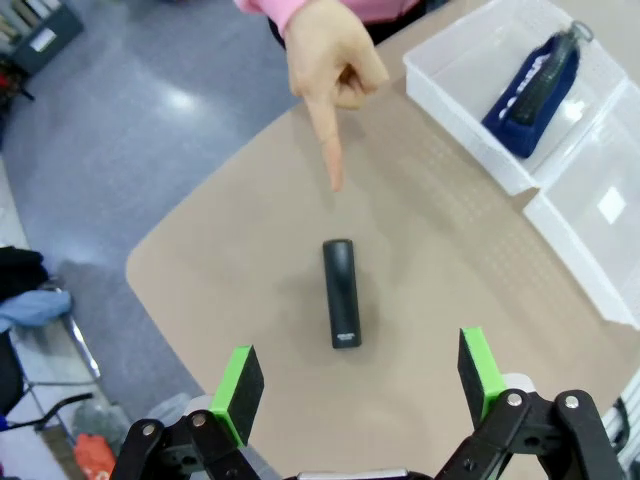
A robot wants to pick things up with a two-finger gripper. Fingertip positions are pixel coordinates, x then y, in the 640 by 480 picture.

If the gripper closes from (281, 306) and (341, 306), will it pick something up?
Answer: No

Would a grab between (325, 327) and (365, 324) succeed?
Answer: Yes

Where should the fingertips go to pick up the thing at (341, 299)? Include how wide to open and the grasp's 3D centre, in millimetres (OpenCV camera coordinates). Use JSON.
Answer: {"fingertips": [[319, 298], [366, 293]], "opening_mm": 49, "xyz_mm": [23, 53, 376]}

